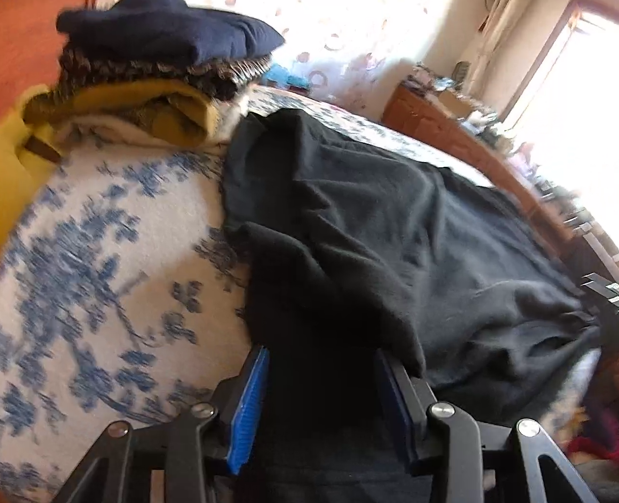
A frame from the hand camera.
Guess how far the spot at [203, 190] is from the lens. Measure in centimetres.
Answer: 18.9 centimetres.
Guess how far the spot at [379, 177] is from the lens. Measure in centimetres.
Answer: 25.6 centimetres.
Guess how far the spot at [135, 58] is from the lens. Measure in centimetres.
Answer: 14.7 centimetres.
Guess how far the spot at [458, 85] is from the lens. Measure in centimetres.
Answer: 184.9 centimetres.
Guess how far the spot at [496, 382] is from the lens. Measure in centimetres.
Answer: 14.4 centimetres.
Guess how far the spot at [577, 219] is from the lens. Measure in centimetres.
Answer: 100.5 centimetres.
